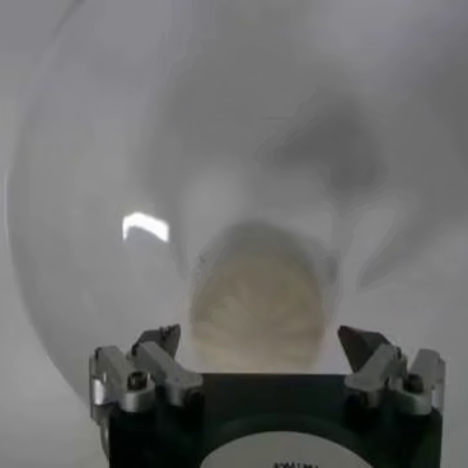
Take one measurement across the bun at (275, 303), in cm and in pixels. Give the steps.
Real size ≈ 8.0 cm
Opposite edges: (192, 303), (322, 303)
Apparent size = 322 - 192 = 130 px
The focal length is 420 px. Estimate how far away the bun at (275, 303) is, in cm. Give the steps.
Distance from the camera = focal length · real size / apparent size = 420 · 8.0 / 130 = 25.8 cm
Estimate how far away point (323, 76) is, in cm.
23.0
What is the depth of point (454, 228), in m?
0.245
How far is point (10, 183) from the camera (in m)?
0.226
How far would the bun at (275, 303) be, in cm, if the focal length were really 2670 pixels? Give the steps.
Distance from the camera = focal length · real size / apparent size = 2670 · 8.0 / 130 = 164.3 cm
